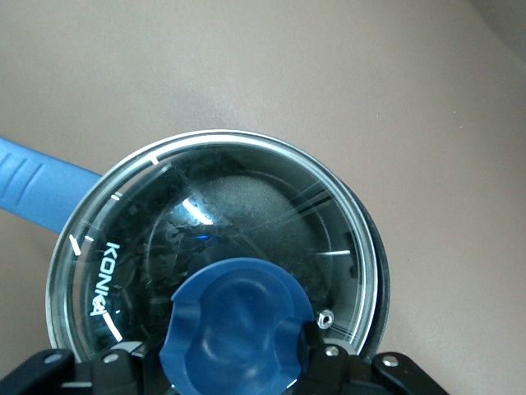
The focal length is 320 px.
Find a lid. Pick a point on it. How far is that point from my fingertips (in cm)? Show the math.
Where the fingertips would meet: at (245, 321), depth ≈ 16.4 cm
Lid: at (198, 199), depth ≈ 17.9 cm
Forward = object depth - fingertip depth = 17.9 - 16.4 = 1.5 cm
Right of the fingertips ≈ -2.7 cm
Down from the fingertips ≈ -6.3 cm
Distance = sqrt(forward^2 + right^2 + down^2) = sqrt(1.5^2 + (-2.7)^2 + (-6.3)^2) = 7.0 cm
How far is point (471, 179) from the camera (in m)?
0.275
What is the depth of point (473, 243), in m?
0.277
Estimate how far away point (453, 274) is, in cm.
27.6
